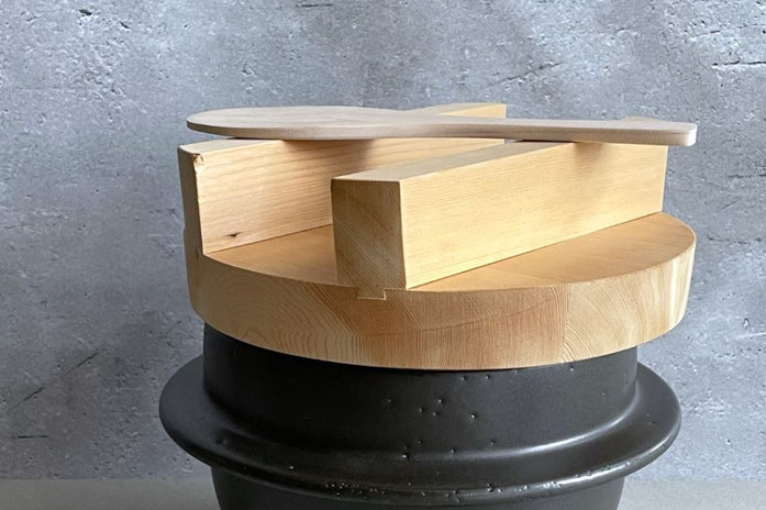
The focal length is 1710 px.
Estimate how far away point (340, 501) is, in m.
0.644
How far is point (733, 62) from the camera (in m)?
0.826
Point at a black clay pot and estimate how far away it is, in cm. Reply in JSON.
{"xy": [419, 472], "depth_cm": 62.6}
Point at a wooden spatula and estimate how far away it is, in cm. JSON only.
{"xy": [428, 124], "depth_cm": 69.0}
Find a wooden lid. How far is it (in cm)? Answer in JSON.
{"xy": [455, 306], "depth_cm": 60.5}
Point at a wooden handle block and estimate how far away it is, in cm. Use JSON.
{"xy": [484, 208], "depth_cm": 63.0}
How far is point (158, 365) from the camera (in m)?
0.885
